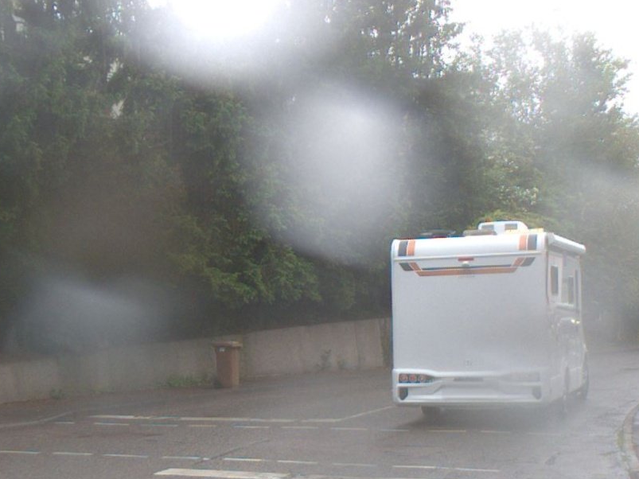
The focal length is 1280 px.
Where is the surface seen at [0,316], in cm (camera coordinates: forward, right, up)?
(2192, -550, -126)

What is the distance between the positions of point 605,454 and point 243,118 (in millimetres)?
15073

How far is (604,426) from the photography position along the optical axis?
58.3 ft

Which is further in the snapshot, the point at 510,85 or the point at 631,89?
the point at 510,85

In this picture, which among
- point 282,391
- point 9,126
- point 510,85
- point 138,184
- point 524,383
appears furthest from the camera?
point 510,85

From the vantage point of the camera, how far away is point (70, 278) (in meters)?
24.5

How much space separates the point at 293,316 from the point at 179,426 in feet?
48.8

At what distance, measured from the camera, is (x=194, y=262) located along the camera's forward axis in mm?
26220

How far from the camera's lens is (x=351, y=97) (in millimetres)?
33051

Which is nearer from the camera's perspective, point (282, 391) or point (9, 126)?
point (9, 126)

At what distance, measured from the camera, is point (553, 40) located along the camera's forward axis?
52963 mm

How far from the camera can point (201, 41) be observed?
28.8 m

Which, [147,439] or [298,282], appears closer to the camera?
[147,439]

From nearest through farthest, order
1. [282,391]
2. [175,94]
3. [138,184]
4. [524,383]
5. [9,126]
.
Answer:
[524,383], [9,126], [138,184], [282,391], [175,94]

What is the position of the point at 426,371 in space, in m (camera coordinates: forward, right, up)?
(18.06, 1.50, -1.78)

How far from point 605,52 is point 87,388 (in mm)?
34931

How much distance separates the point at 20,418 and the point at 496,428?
23.4 ft

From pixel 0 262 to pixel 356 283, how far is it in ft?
39.2

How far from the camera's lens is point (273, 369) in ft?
103

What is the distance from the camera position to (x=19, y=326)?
2325 centimetres

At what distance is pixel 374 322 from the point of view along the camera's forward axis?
36.9m

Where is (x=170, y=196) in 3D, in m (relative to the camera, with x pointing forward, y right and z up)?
(25.43, -2.94, 0.82)

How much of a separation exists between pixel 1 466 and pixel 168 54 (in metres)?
16.3
